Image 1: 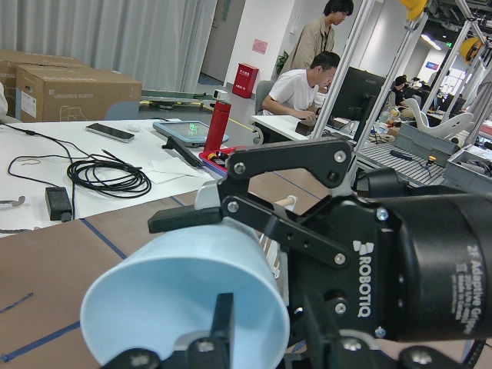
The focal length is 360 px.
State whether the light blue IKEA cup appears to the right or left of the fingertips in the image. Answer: Left
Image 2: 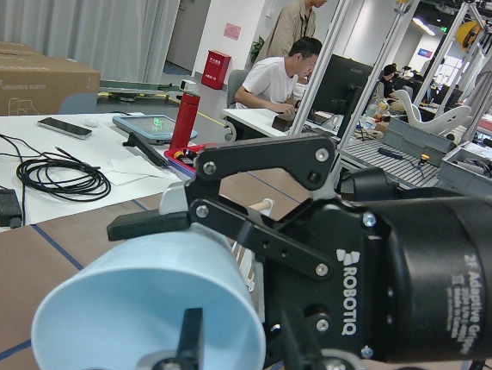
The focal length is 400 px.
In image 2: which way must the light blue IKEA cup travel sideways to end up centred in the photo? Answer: Right
